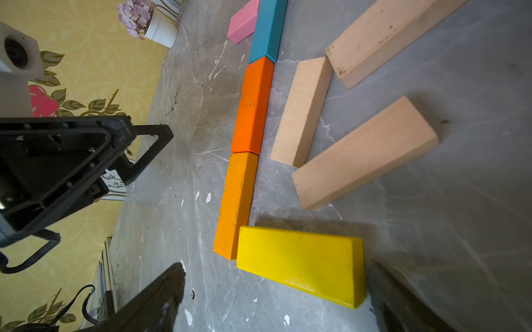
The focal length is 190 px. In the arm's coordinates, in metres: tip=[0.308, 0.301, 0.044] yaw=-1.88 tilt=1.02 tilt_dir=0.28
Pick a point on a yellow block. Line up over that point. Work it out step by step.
Yellow block: at (299, 259)
Where the gripper would land: (298, 269)
Offset right in the image ≈ 0.001 m
Offset up in the image ≈ 0.004 m
Image right, in the arm's axes = (cos(yaw), sin(yaw)) = (cos(-1.88), sin(-1.88)) = (-0.304, -0.953)
Image up, in the arm's axes = (-sin(yaw), cos(yaw)) = (0.953, -0.304)
Move = offset right × image right + offset up × image up = 0.001 × (-0.304, -0.953) + 0.004 × (0.953, -0.304) = (0.004, -0.002) m
New position = tip + move = (0.308, 0.301) + (0.004, -0.002) = (0.312, 0.299) m
Distance to move = √(0.004² + (-0.002)²) = 0.004 m
Lined up before the move (within 0.02 m)? 0.004 < 0.02, so yes
